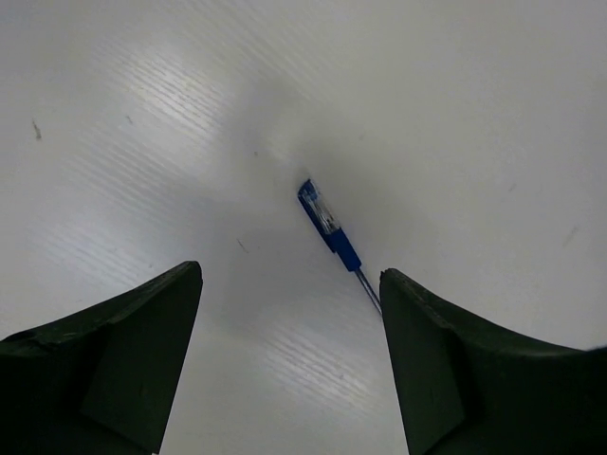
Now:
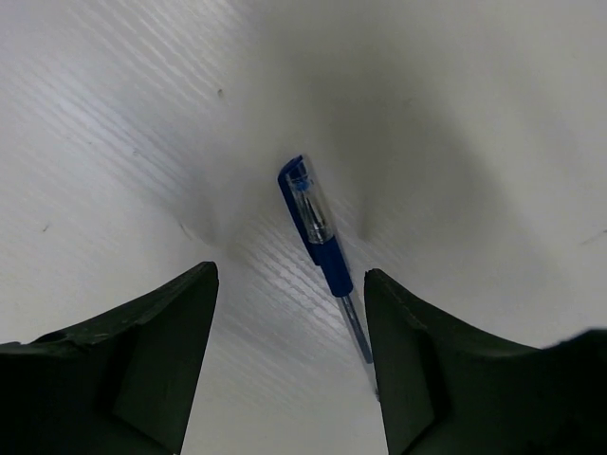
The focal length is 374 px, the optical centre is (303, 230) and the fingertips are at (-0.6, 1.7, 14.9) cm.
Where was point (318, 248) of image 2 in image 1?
[331, 237]
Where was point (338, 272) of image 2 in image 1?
[348, 252]
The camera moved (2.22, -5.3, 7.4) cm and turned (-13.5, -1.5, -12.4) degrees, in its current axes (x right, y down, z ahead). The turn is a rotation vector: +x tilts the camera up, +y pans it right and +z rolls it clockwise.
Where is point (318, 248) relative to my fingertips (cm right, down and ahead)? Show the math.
Same point in image 1: (331, 237)
Lens distortion: small
Corrected for the turn = (331, 237) rotated by (13.5, 1.5, 12.4) degrees = (349, 155)
Disparity in y = 155 − 248 = -93 px
Pixels from centre = 155 − 230 = -75 px
Depth = (focal length × move down − pixels from centre × move ahead) ÷ disparity = (374 × (-5.3) − (-75) × 7.4) ÷ (-93) = (-1982.2 − (-555)) ÷ (-93) = -1427.2 ÷ (-93) = 15.3 cm
Right of the camera = (x − centre x) × depth ÷ focal length = (318 − 303) × 15.3 ÷ 374 = 0.6 cm
Down from the camera = (y − centre y) × depth ÷ focal length = (248 − 230) × 15.3 ÷ 374 = 0.7 cm
From the fingertips = (right, down, depth) − fingertips = (0.6, 0.7, 15.3) − (-0.6, 1.7, 14.9) = (1.2, -1.0, 0.4) cm
Between the fingers? maybe
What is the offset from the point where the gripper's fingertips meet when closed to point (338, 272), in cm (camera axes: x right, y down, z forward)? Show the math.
Same point in image 1: (348, 252)
Lens distortion: small
Corrected for the turn = (348, 252) rotated by (13.5, 1.5, 12.4) degrees = (362, 174)
Disparity in y = 174 − 272 = -98 px
Pixels from centre = 174 − 230 = -56 px
Depth = (focal length × move down − pixels from centre × move ahead) ÷ disparity = (374 × (-5.3) − (-56) × 7.4) ÷ (-98) = (-1982.2 − (-414.4)) ÷ (-98) = -1567.8 ÷ (-98) = 16.0 cm
Right of the camera = (x − centre x) × depth ÷ focal length = (338 − 303) × 16.0 ÷ 374 = 1.5 cm
Down from the camera = (y − centre y) × depth ÷ focal length = (272 − 230) × 16.0 ÷ 374 = 1.8 cm
From the fingertips = (right, down, depth) − fingertips = (1.5, 1.8, 16.0) − (-0.6, 1.7, 14.9) = (2.1, 0.1, 1.1) cm
Between the fingers? maybe
